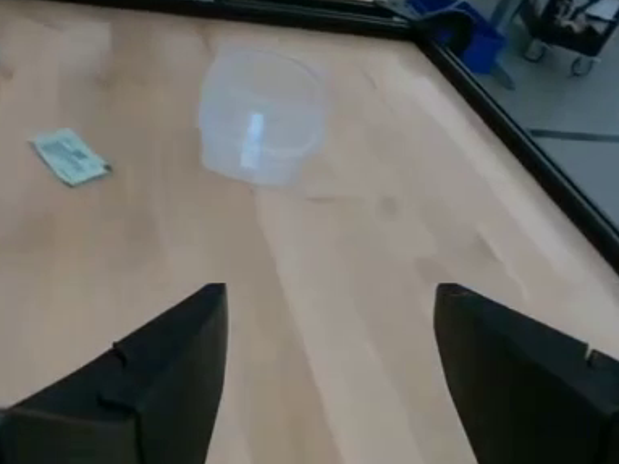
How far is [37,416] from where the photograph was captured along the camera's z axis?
0.04 meters

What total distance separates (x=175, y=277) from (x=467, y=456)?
199 millimetres

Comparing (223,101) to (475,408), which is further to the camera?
(223,101)

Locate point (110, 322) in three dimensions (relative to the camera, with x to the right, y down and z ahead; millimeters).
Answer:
(-113, 51, 291)

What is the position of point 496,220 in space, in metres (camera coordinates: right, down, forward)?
(0.164, -0.010, 0.468)

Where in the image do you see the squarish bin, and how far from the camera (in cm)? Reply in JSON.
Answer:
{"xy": [264, 113], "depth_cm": 43.5}

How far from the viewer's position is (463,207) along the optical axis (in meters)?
0.47

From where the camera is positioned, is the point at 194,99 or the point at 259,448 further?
the point at 194,99

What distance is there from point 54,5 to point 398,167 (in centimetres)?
39.2

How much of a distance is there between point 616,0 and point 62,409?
3.69 meters

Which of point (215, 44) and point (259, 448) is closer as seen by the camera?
point (259, 448)

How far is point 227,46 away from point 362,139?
0.19 meters

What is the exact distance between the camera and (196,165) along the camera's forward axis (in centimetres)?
40.5

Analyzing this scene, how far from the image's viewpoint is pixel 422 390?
1.054ft

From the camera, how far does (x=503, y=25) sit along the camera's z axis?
2976mm

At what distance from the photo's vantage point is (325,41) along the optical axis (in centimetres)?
63.9

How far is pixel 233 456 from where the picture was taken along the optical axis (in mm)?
261

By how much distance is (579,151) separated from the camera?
2.50m
